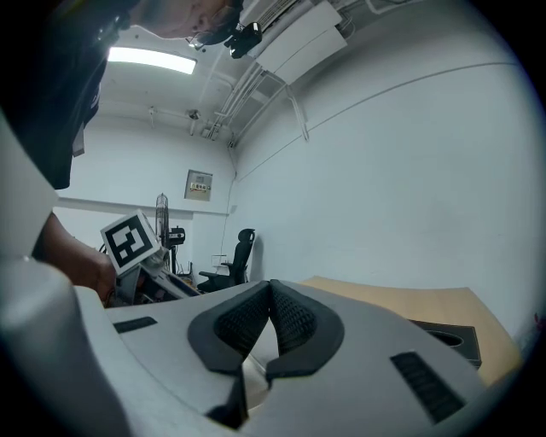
Distance (the surface at (x=180, y=207), the surface at (x=254, y=183)) ... 4.2 feet
the surface at (x=180, y=207) distance to camera ... 6.1 feet
estimated depth of the surface at (x=210, y=161) ... 7.3 feet
the surface at (x=368, y=143) camera range ... 2.4 feet
distance from the surface at (x=269, y=105) to the surface at (x=210, y=161) ... 4.8 feet
farther object (the surface at (x=212, y=247) | the surface at (x=269, y=105)) ... the surface at (x=212, y=247)
the surface at (x=256, y=183) range from camera ... 6.1 feet
point-to-point distance the surface at (x=212, y=247)–the surface at (x=368, y=143) ... 8.1 feet
